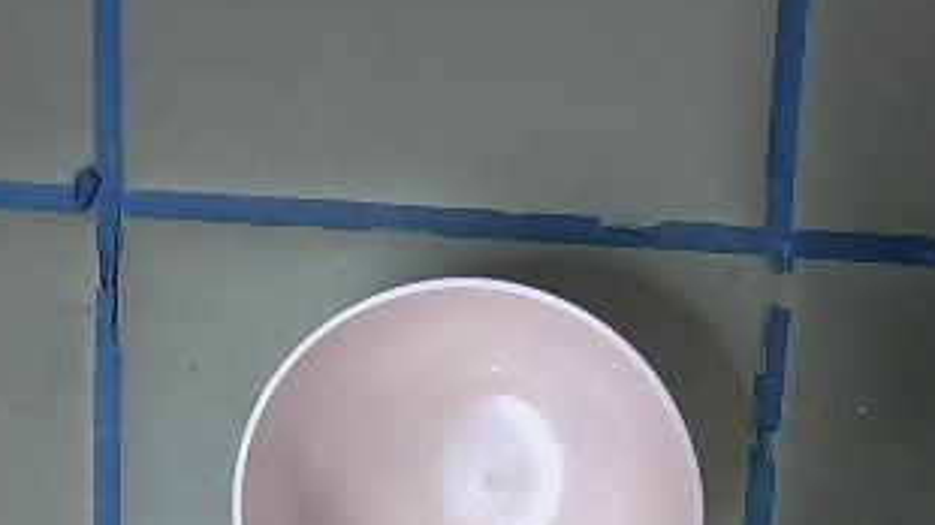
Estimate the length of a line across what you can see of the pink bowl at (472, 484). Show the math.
Actual size ≈ 15.3 cm
Opposite edges: (233, 509), (701, 509)
Size in pixels = 701 - 233 = 468 px
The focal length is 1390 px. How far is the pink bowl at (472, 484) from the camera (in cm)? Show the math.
Depth = focal length × actual size / size in pixels = 1390 × 15.3 / 468 = 45.4 cm
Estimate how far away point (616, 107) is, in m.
0.482
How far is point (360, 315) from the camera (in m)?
0.456
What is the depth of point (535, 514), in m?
0.503
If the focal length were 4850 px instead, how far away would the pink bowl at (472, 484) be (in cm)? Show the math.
Depth = focal length × actual size / size in pixels = 4850 × 15.3 / 468 = 158.6 cm
